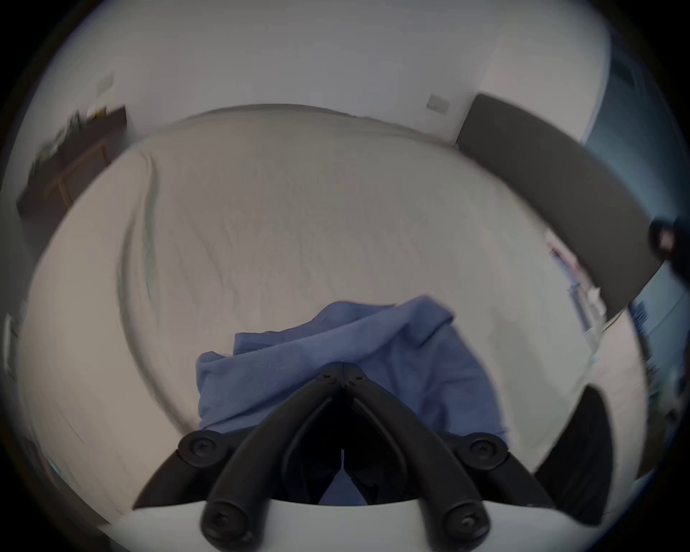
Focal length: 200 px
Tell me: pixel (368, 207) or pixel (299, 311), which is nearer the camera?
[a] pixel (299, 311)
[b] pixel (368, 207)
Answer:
a
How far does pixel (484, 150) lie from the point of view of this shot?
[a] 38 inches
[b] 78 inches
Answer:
a
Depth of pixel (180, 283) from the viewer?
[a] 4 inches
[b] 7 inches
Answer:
b
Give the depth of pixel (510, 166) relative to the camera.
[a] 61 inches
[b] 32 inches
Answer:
b
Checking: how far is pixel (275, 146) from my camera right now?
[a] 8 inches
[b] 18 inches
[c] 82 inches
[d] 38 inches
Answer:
b
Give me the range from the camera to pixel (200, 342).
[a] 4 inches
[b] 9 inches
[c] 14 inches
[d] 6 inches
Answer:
d
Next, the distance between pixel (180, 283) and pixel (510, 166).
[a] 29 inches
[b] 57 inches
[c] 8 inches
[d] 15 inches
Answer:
b
